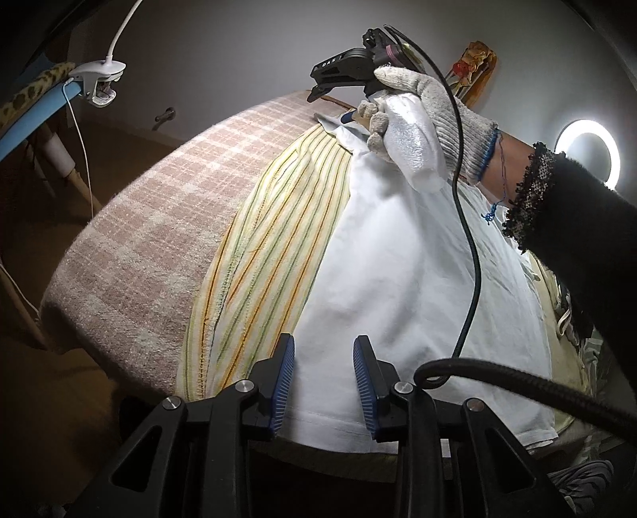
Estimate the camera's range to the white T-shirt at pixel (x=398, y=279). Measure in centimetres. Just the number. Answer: 17.9
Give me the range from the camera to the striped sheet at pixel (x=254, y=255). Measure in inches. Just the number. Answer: 5.9
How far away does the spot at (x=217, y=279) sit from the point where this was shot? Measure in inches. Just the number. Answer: 5.2
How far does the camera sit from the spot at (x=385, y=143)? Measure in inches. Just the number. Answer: 8.1
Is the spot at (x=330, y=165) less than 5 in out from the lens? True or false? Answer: False
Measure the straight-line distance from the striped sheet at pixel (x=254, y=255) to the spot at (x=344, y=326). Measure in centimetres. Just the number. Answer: 7.0
